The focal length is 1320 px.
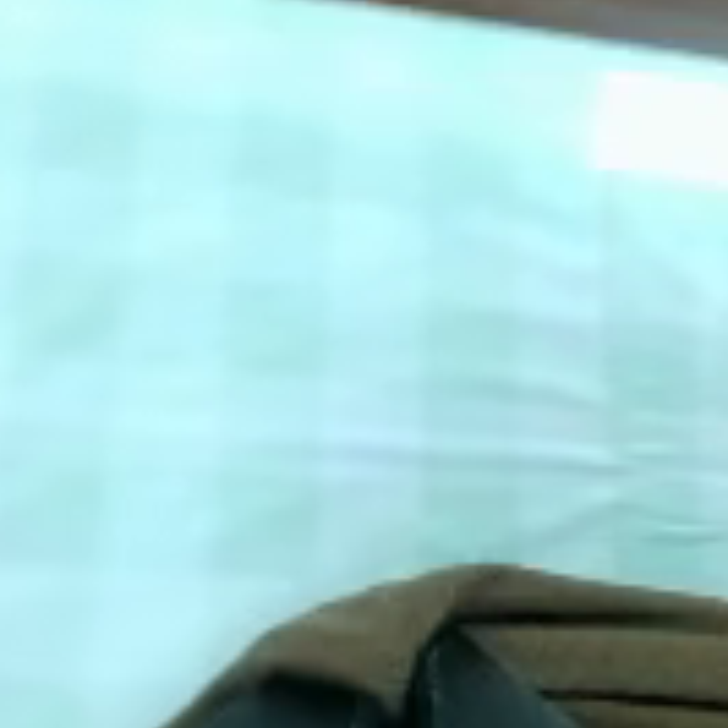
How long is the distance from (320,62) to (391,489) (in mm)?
183

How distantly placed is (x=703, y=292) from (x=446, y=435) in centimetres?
13.2

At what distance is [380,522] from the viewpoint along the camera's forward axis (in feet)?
1.56

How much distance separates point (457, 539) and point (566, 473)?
0.05m

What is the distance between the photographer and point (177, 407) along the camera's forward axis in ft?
1.57

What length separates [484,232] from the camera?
20.97 inches

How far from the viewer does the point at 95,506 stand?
0.46 metres

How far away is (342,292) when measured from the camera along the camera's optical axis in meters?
0.51

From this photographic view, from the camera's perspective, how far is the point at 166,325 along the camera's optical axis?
0.49 meters

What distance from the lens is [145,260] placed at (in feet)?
1.63

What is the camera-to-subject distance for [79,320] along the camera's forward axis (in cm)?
48.4

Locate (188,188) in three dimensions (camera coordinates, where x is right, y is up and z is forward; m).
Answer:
(-0.067, 0.067, 0.512)

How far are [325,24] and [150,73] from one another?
77 millimetres

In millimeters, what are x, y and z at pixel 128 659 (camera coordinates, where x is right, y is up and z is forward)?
(-80, -100, 442)

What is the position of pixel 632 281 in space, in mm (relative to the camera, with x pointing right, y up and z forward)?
(110, 34, 539)

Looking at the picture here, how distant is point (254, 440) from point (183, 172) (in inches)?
4.37

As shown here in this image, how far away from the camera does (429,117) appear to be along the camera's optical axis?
0.55 m

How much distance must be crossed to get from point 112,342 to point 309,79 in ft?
0.46
